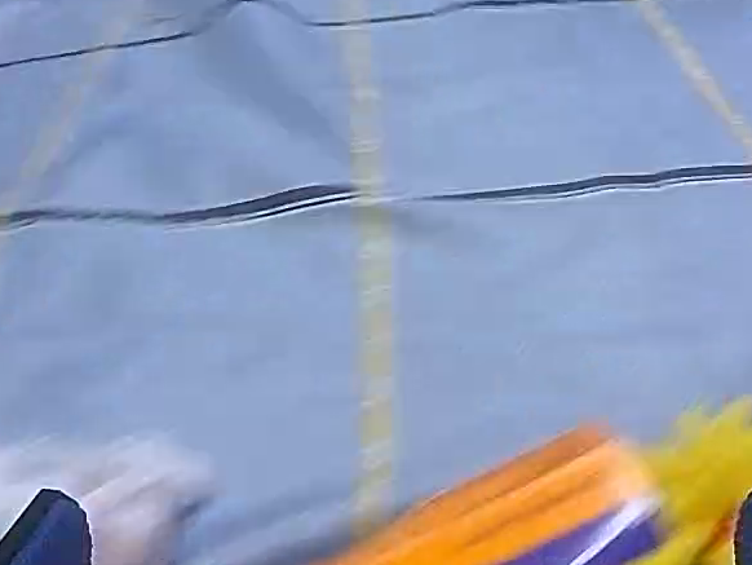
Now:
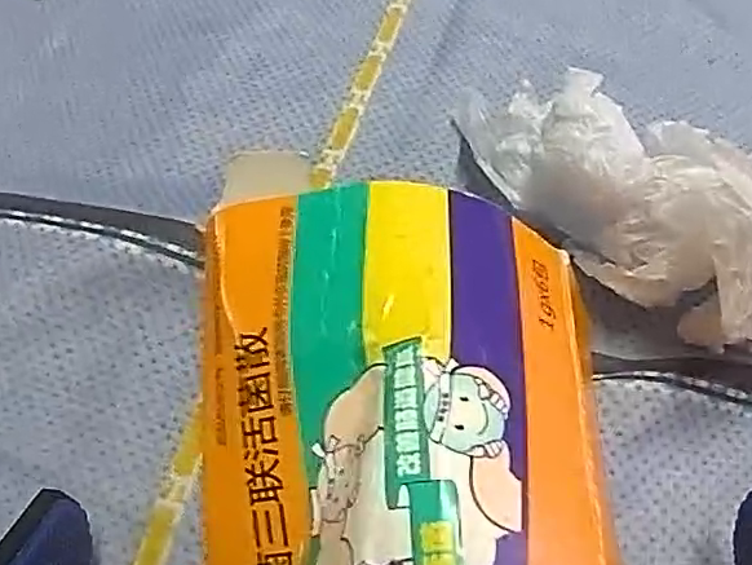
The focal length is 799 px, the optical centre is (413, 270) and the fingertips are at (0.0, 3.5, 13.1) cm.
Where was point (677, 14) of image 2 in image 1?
[154, 288]
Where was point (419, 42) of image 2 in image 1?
out of view
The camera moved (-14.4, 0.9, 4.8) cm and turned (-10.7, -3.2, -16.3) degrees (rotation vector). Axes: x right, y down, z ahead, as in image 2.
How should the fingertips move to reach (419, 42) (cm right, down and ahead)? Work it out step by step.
Match in image 1: out of view, so can't triangulate
Estimated depth ≈ 19.6 cm
Right of the camera ≈ 0.1 cm
Down from the camera ≈ -5.8 cm
From the fingertips = (right, down, depth) − fingertips = (0.1, -5.8, 19.6) − (0.0, 3.5, 13.1) = (0.1, -9.3, 6.5) cm
Between the fingers? no
